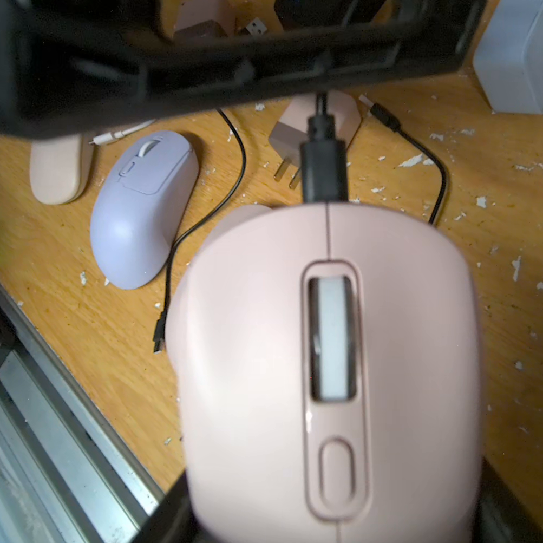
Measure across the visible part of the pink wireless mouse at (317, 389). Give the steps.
Real span ≈ 5.4 cm
Opposite edges: (178, 389), (481, 389)
Apparent span = 481 − 178 = 303 px
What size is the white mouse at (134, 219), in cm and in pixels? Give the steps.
Real span ≈ 10.7 cm
Opposite edges: (111, 282), (168, 131)
Apparent span = √((168 − 111)² + (282 − 131)²) = 161 px
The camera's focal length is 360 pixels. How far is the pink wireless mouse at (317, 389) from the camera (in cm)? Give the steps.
Depth = focal length × real span / apparent span = 360 × 5.4 / 303 = 6.4 cm
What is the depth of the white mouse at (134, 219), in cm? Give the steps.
Depth = focal length × real span / apparent span = 360 × 10.7 / 161 = 23.9 cm
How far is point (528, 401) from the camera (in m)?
0.166
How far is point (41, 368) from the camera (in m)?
0.269
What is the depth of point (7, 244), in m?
0.323
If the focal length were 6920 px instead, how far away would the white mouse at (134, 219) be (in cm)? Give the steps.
Depth = focal length × real span / apparent span = 6920 × 10.7 / 161 = 459.9 cm
